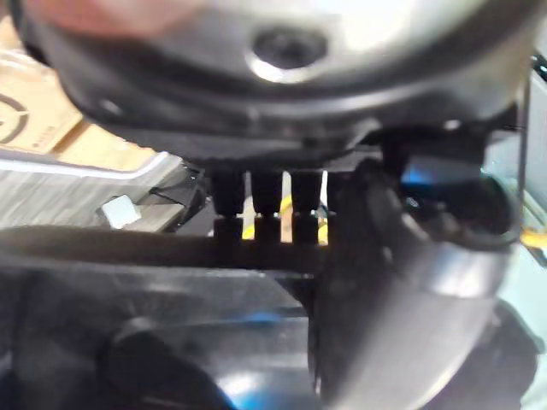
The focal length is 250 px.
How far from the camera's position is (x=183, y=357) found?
8.0 centimetres

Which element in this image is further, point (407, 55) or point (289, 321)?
point (289, 321)

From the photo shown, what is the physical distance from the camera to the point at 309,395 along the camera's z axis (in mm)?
85

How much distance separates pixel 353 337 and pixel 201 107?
6.0cm

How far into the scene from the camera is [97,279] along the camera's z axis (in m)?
0.076

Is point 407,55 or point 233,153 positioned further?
point 233,153

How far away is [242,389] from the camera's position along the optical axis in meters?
0.084

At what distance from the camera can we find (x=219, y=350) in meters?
0.080

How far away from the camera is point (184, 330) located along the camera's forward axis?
0.080 metres

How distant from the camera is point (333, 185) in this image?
107 mm

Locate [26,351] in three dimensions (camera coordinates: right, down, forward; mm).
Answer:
(-78, 41, 76)

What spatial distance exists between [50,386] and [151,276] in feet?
0.157

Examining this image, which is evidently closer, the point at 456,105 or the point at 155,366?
the point at 456,105

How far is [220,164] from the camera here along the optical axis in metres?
0.072

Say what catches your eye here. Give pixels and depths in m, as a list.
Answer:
- cardboard (38, 119): 0.319 m

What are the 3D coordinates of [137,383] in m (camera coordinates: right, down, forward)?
(-0.046, 0.052, 0.081)

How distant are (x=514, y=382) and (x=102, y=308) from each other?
16.6 centimetres

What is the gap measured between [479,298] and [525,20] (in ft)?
0.148
